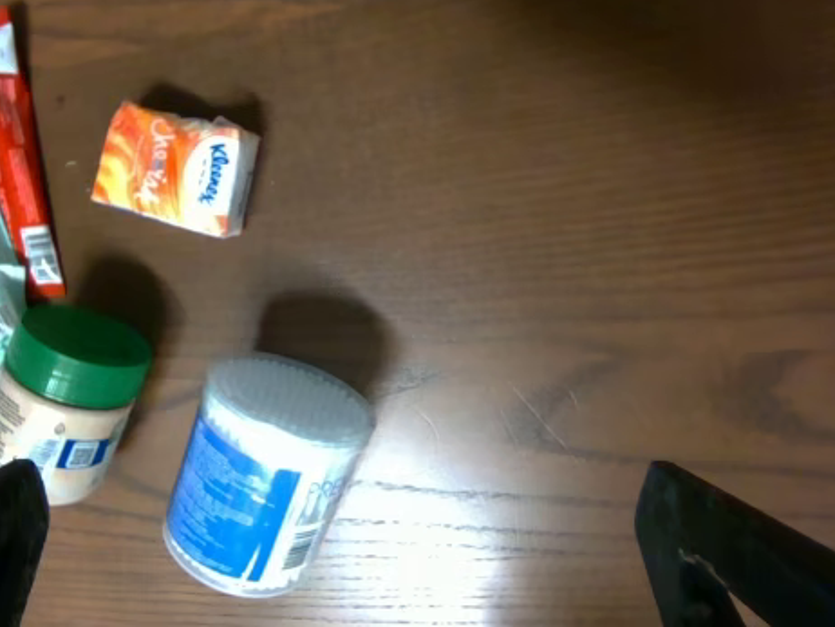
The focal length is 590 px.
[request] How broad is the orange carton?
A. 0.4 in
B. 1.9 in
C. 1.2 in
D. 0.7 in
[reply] B
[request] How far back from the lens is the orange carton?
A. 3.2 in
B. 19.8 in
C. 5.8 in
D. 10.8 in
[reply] D
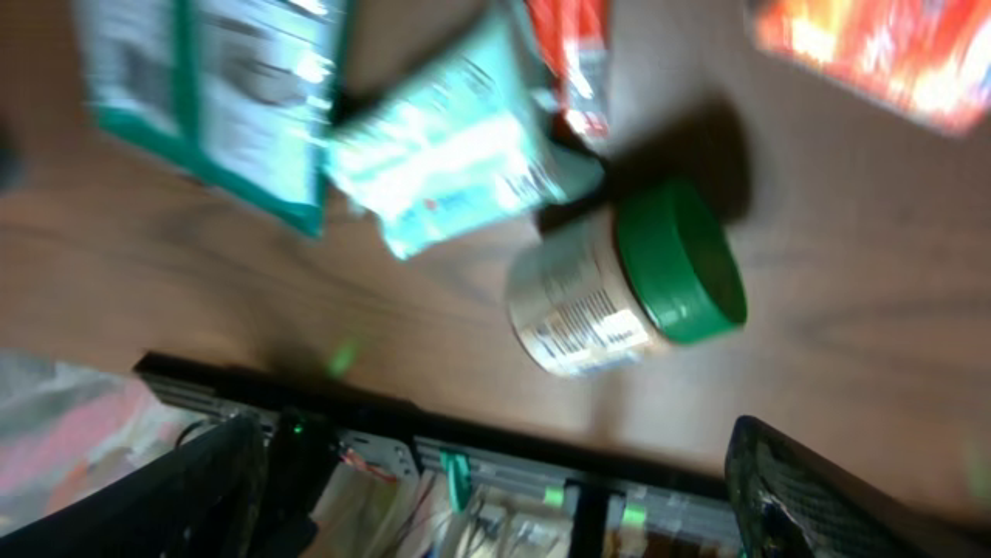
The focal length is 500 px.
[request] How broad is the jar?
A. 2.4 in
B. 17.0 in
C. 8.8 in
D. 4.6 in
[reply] A
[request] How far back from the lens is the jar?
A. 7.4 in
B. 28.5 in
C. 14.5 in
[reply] A
